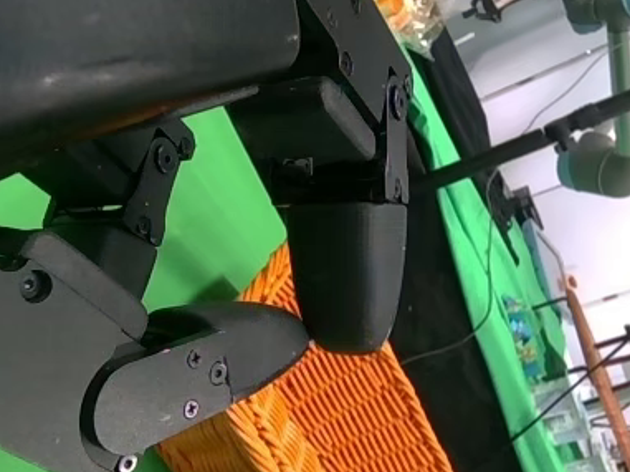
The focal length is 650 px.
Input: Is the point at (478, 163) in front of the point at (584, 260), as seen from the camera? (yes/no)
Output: Yes.
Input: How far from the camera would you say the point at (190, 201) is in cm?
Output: 46.9 cm.
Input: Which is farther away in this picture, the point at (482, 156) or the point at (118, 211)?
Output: The point at (482, 156).
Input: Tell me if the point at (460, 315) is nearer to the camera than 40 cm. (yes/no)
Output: No.
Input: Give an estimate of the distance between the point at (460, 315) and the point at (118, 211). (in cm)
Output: 86.3 cm.
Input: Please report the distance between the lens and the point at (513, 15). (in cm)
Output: 156.6 cm.
